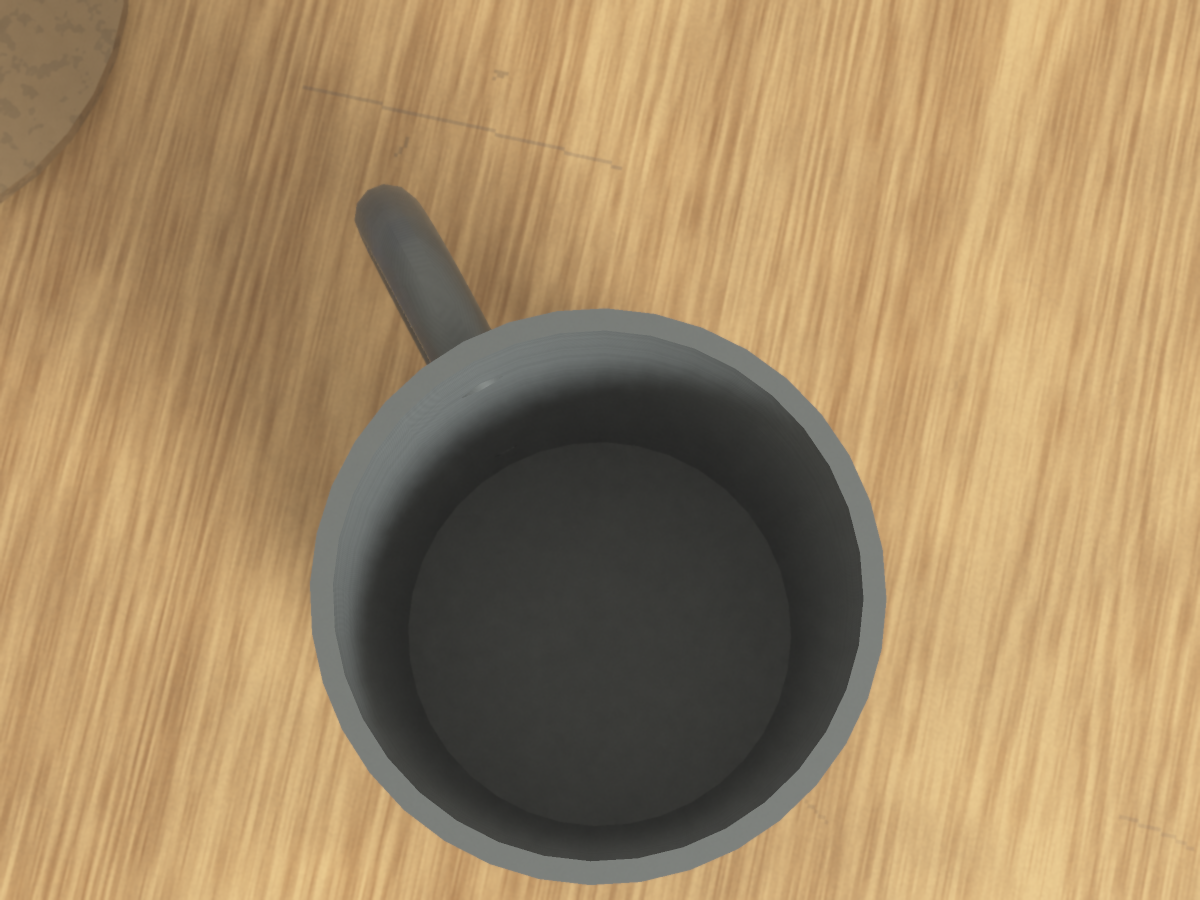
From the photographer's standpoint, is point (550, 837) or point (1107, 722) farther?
point (1107, 722)

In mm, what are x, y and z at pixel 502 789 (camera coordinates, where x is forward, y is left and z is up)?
(376, 17, -61)

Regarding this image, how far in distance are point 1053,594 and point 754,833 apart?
13.3 centimetres

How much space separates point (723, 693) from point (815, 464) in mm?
102

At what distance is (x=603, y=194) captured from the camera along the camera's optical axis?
0.40 metres

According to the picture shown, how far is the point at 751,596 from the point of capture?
38.1cm

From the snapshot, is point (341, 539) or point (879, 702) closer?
point (341, 539)

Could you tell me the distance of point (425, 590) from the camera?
1.250 feet

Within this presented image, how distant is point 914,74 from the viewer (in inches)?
15.67

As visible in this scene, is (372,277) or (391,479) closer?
(391,479)

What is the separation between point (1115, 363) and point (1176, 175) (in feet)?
0.12

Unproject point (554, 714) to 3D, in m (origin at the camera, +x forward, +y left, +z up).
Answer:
(0.378, 0.008, -0.048)

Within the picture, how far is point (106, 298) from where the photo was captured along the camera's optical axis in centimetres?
39.2

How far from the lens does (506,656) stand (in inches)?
14.93

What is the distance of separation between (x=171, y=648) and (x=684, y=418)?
0.11 metres

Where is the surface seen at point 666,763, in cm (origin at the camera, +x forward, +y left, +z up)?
(37.7, -1.2, -5.6)

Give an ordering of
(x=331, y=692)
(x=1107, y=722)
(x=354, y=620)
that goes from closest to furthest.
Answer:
(x=331, y=692), (x=354, y=620), (x=1107, y=722)

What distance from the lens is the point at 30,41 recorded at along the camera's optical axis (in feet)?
1.30

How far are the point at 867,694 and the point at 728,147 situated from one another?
0.501ft

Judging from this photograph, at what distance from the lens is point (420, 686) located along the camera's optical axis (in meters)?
0.38

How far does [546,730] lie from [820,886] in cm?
5.7

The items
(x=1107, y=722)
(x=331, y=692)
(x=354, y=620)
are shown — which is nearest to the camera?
(x=331, y=692)

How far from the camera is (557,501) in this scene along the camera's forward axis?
1.257 feet
